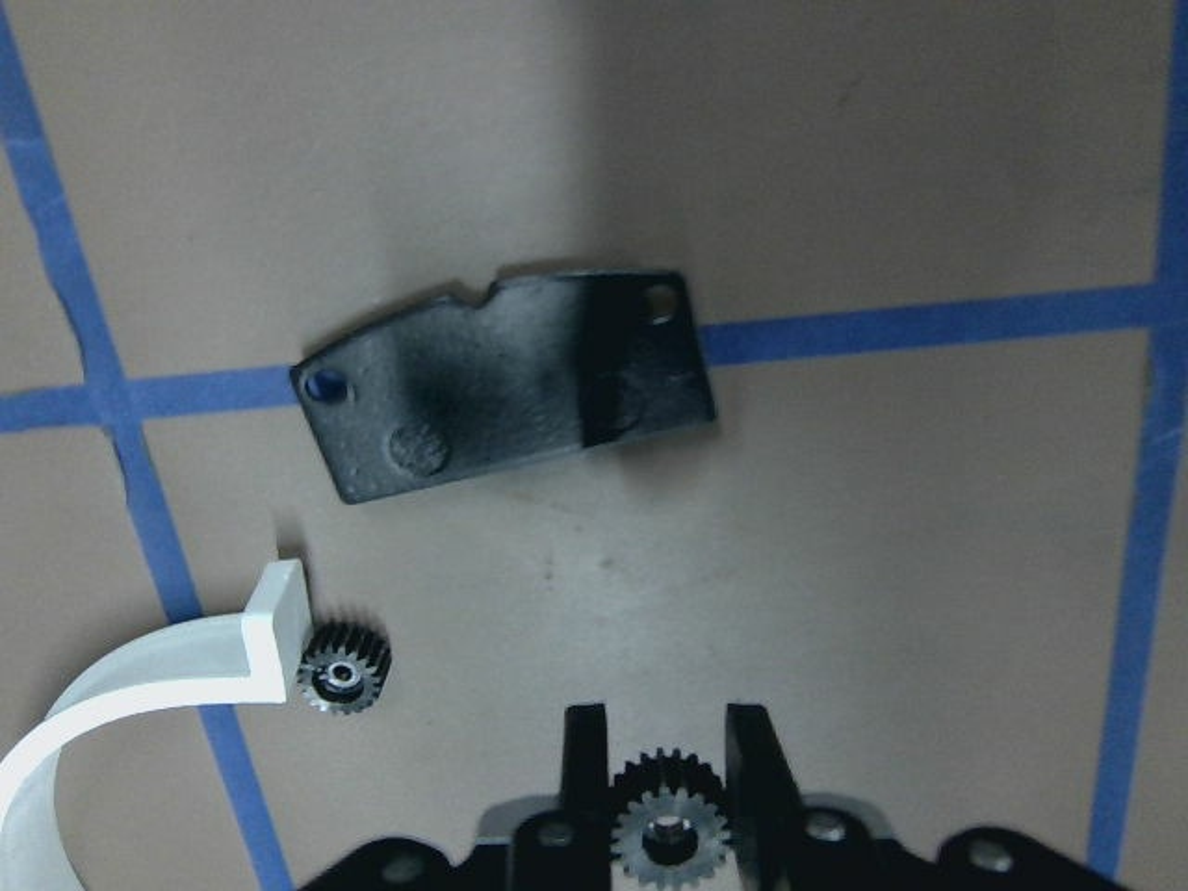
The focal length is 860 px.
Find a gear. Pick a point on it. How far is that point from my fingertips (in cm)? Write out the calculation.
Where the fingertips would meet: pixel (665, 757), depth ≈ 16.0 cm
Gear: pixel (348, 658), depth ≈ 21.2 cm
Ahead = object depth - fingertip depth = 21.2 - 16.0 = 5.2 cm
Right of the fingertips ≈ -7.4 cm
Down from the fingertips ≈ -0.6 cm
Straight-line distance = √(ahead² + right² + down²) = √(5.2² + (-7.4)² + (-0.6)²) = 9.1 cm
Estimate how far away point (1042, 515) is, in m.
0.209
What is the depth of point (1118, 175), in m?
0.180
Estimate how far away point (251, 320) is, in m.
0.192
